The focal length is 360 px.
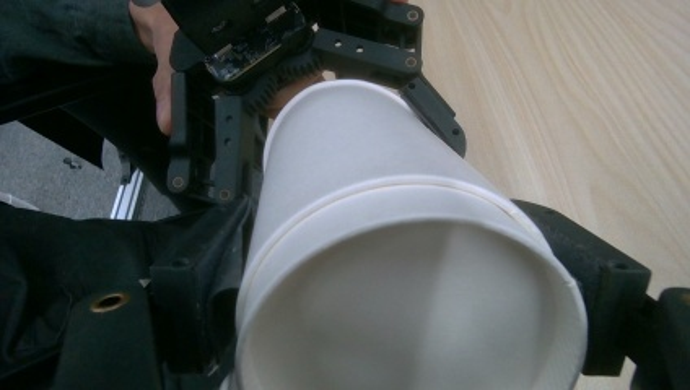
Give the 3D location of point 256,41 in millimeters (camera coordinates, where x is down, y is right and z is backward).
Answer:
(-69, -39, -158)

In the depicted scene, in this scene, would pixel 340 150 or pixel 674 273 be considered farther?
pixel 674 273

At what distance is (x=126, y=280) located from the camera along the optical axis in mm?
344

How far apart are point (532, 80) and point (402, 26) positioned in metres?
0.178

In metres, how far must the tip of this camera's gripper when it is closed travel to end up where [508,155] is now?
0.185

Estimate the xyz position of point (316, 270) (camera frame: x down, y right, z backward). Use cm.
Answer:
(1.4, -0.5, -6.5)

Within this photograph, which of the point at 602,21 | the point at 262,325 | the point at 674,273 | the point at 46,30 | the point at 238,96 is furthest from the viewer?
the point at 602,21

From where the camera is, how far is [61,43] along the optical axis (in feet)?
0.820

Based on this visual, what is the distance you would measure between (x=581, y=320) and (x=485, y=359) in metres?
0.020

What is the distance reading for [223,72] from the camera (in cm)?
15.3

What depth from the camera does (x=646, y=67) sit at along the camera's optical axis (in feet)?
0.881

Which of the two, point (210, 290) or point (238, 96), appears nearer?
point (210, 290)

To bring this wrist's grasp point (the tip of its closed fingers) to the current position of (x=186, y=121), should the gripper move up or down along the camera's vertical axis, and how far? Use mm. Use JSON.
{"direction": "up", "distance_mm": 38}

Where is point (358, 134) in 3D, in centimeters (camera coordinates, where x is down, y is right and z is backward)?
(-1.4, 0.3, -8.1)

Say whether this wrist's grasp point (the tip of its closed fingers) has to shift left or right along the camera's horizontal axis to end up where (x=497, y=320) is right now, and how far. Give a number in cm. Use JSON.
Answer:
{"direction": "right", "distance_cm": 2.1}

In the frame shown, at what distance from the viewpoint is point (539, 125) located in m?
0.264

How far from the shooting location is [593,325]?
6.7 centimetres

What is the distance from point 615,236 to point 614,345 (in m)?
0.188

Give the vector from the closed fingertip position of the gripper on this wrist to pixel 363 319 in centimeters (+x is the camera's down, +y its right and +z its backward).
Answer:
(1.8, -0.5, 4.2)

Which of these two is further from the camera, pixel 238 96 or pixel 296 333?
pixel 238 96

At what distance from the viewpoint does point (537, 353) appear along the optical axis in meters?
0.071

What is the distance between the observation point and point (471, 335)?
0.071 metres

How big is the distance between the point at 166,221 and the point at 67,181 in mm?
1011

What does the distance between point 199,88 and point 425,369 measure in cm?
14.3

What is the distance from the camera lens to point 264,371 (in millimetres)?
69

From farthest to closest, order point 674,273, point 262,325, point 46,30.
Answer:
point 46,30, point 674,273, point 262,325

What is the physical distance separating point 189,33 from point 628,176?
0.274 meters
